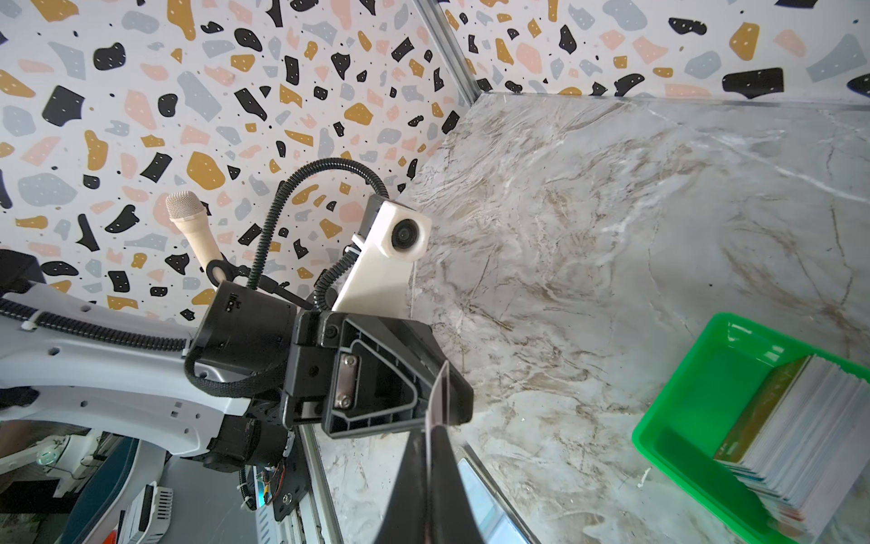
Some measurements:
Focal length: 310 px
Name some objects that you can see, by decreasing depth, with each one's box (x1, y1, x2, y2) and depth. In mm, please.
- beige microphone: [166, 191, 226, 282], 471 mm
- green plastic tray: [632, 313, 870, 544], 259 mm

